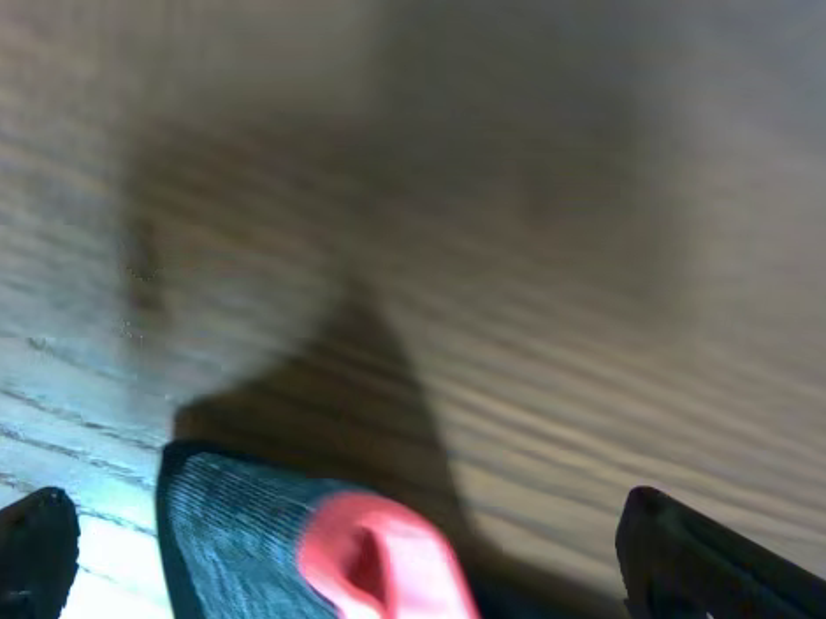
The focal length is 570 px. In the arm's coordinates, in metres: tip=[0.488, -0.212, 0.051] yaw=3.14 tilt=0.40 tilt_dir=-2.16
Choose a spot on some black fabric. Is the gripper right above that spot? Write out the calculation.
Black fabric: pixel (238, 503)
Where the gripper would land: (312, 476)
Error right in the image ≈ -0.014 m
Error up in the image ≈ -0.008 m
Image right, in the arm's axes = (cos(yaw), sin(yaw)) = (cos(3.14), sin(3.14)) = (-1.000, 0.002)
Image up, in the arm's axes = (-sin(yaw), cos(yaw)) = (-0.002, -1.000)
Move = error right × image right + error up × image up = -0.014 × (-1.000, 0.002) + (-0.008) × (-0.002, -1.000) = (0.014, 0.008) m
Goal = tip + move = (0.488, -0.212) + (0.014, 0.008) = (0.502, -0.204) m
Distance to move = √(0.014² + 0.008²) = 0.016 m
Lined up (within 0.02 m)? 0.016 < 0.02, so yes
